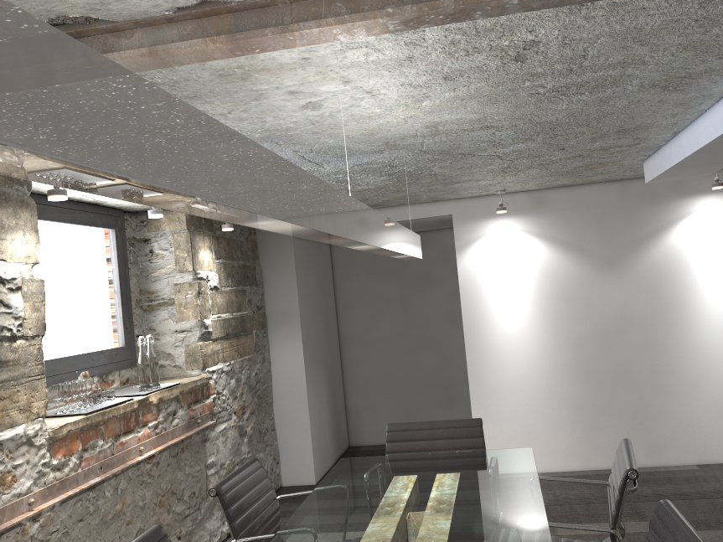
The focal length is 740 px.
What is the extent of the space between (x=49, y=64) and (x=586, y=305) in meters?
5.36

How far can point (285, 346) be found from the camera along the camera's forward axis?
6.00 m

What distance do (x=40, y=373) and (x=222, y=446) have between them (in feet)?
6.45

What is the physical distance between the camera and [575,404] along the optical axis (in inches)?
220

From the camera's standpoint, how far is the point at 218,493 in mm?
2732

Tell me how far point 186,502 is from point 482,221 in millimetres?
2973

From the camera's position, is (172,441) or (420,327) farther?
(420,327)

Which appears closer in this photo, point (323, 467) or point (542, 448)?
point (542, 448)

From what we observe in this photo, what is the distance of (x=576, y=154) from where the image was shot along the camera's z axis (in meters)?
4.14

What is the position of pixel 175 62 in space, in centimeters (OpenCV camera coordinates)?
(-42, -48, 170)

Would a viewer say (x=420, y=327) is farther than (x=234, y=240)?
Yes

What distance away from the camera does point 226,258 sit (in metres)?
5.28

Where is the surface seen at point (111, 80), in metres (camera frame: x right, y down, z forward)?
(-0.24, -0.18, 0.70)

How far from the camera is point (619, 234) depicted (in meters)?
5.55

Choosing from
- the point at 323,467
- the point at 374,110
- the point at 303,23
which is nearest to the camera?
the point at 303,23

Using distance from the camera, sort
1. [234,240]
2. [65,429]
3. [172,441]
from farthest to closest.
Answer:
[234,240]
[172,441]
[65,429]

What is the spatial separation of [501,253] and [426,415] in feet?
7.07

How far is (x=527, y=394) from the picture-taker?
18.6ft

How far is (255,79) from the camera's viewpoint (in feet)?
7.19

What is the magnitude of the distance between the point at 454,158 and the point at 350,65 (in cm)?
184

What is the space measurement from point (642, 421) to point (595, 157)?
89.0 inches

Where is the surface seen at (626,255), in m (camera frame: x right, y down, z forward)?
(1.98, -0.11, 5.53)

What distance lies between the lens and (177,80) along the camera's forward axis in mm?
2125
